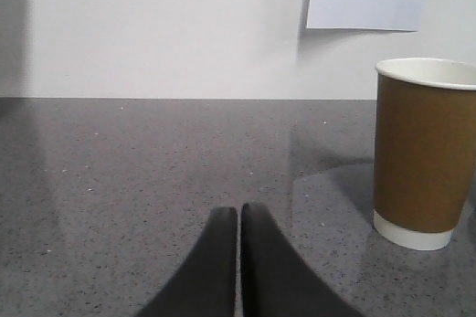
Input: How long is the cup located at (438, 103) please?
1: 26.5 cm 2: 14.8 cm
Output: 2
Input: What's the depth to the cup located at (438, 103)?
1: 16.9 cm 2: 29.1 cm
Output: 2
